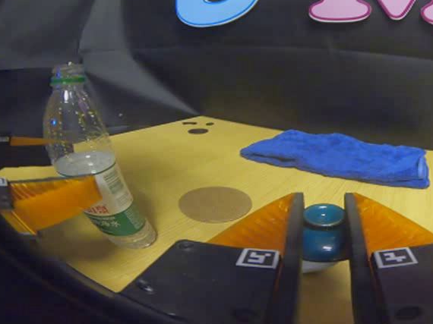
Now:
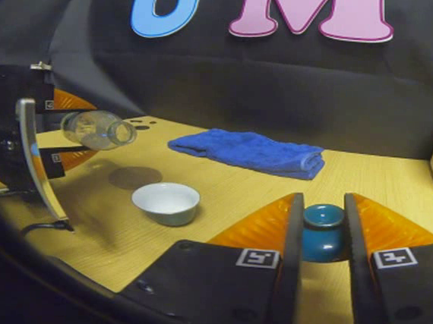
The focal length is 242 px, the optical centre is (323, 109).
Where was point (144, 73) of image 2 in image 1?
[197, 69]
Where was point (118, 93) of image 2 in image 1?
[166, 92]
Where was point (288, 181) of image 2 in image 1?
[403, 192]
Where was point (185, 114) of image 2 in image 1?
[252, 115]
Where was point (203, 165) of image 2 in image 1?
[296, 177]
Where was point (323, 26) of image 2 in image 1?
[425, 11]
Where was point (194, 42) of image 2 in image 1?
[263, 30]
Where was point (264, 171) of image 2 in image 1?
[375, 182]
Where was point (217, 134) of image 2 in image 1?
[299, 138]
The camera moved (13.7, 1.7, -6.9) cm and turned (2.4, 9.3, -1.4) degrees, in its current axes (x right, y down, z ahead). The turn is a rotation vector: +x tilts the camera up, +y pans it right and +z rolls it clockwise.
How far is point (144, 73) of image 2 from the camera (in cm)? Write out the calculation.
In image 1: (197, 69)
Lens distortion: too large to triangulate
Estimated depth ≈ 65.6 cm
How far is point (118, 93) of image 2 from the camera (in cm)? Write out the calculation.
In image 1: (166, 92)
Lens distortion: too large to triangulate
Estimated depth ≈ 69.4 cm
